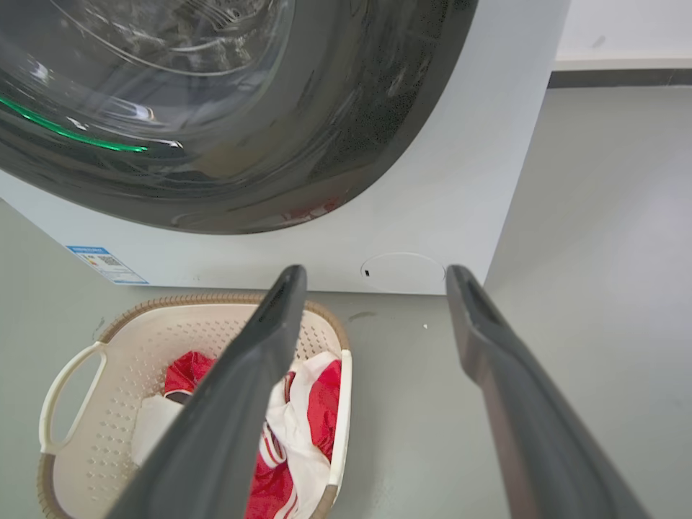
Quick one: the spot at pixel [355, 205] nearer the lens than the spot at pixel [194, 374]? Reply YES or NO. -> YES
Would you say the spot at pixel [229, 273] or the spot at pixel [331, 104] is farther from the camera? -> the spot at pixel [229, 273]
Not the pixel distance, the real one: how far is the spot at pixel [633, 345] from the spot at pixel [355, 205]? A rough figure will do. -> ~44 cm
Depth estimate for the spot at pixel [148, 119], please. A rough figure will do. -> ~33 cm
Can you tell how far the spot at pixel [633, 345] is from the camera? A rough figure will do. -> ~46 cm
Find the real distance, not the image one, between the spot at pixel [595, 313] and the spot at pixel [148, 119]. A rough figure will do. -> ~61 cm
